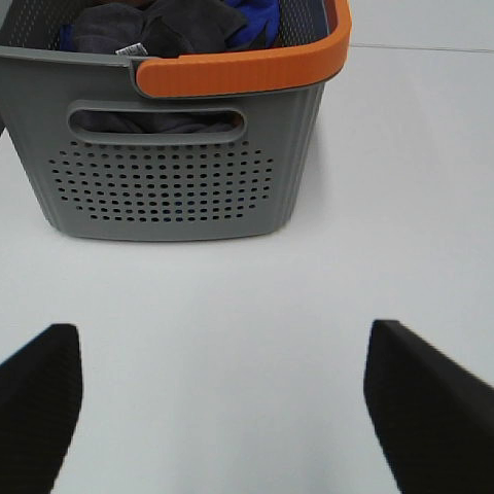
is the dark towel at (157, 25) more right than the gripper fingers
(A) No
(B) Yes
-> A
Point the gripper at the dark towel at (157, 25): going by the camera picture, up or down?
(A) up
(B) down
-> A
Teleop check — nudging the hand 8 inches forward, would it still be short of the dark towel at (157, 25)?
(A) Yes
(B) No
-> A
